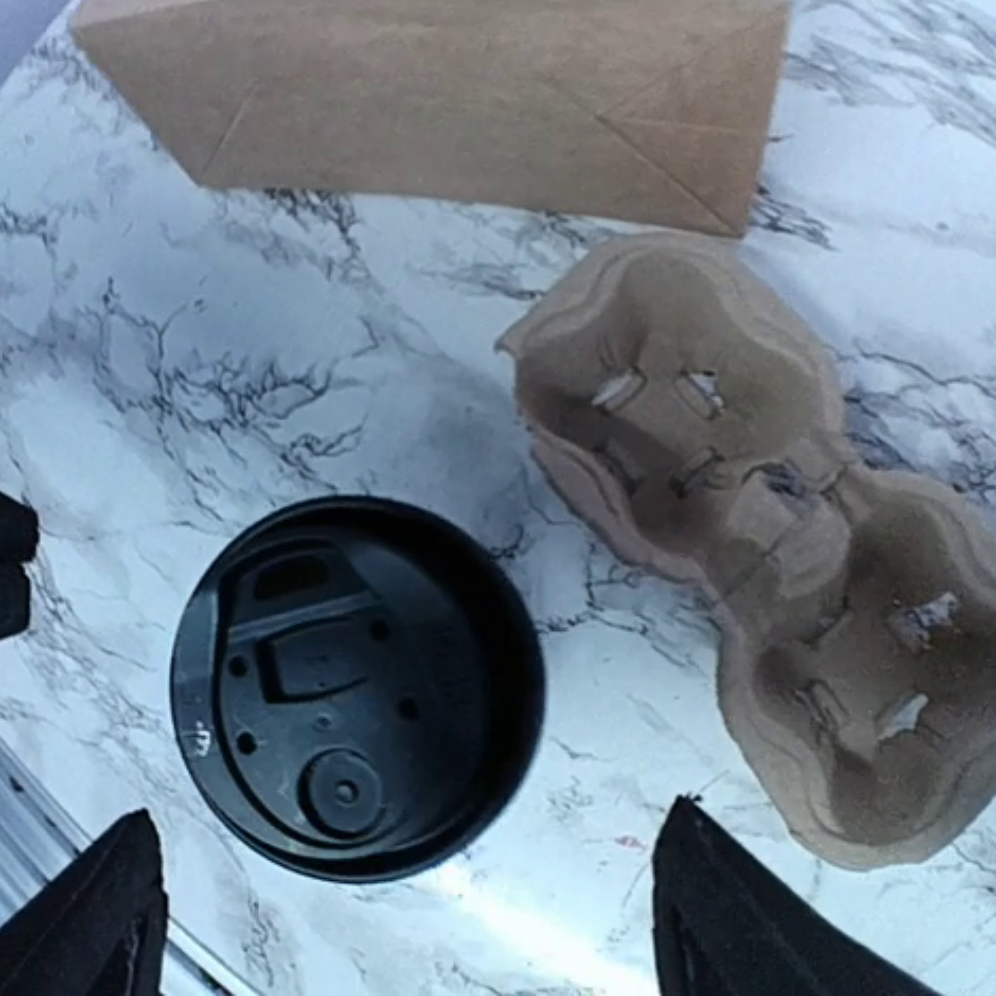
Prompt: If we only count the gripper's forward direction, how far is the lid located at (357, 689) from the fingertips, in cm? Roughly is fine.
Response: For the fingertips to be even with the lid located at (357, 689), the arm must advance 5 centimetres.

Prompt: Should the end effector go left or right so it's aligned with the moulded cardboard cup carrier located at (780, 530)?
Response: From the hand's current position, the moulded cardboard cup carrier located at (780, 530) is to the right.

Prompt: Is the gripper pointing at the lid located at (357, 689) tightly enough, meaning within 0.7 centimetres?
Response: No.

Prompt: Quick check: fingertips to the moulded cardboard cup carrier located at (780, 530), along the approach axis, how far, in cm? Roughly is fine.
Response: To be level with the moulded cardboard cup carrier located at (780, 530), the gripper must still advance 11 centimetres.

